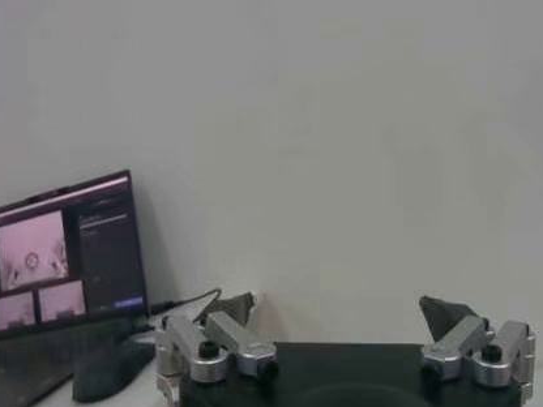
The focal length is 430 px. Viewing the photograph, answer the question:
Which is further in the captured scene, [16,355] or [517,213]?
[16,355]

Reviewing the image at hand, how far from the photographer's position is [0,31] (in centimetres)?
85.4

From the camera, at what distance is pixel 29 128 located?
86.0 centimetres

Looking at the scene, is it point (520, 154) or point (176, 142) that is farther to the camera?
point (176, 142)

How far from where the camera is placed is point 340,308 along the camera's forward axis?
0.70 meters

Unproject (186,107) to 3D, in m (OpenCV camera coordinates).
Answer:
(-0.143, -0.163, 0.750)

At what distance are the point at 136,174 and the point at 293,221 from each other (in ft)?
0.98

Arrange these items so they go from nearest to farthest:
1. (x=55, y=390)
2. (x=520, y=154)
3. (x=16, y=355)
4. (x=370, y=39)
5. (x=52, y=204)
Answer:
(x=55, y=390) < (x=520, y=154) < (x=370, y=39) < (x=16, y=355) < (x=52, y=204)

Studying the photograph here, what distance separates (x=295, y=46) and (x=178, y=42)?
0.21 metres

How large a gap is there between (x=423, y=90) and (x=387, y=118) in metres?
0.07

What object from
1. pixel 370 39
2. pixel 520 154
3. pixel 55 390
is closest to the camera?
pixel 55 390

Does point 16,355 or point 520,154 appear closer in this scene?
point 520,154

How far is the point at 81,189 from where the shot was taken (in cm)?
81.1

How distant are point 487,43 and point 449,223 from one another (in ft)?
0.88

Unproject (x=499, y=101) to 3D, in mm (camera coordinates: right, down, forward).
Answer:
(331, -149, 586)

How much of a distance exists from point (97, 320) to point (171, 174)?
0.28 metres

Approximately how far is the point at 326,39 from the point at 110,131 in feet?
1.37

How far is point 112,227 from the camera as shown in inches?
30.81

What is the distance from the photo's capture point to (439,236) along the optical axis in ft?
2.09

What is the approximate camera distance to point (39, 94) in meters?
0.84

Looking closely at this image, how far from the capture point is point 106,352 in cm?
51.9

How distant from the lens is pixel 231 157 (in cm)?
73.3

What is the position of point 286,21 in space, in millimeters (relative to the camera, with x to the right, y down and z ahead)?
(25, -288, 676)
